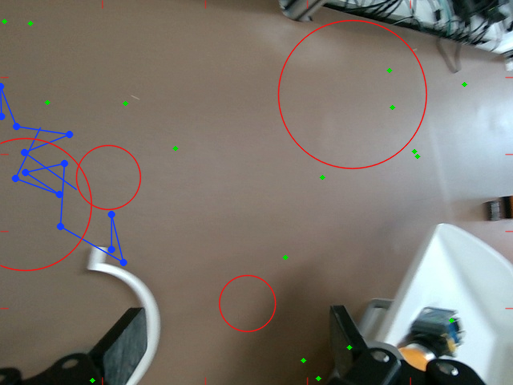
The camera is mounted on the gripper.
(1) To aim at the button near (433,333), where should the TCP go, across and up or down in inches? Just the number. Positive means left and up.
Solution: [-9.3, -5.3]
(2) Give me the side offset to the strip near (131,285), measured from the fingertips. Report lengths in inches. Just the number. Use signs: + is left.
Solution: 5.5
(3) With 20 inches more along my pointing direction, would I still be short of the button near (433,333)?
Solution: No.
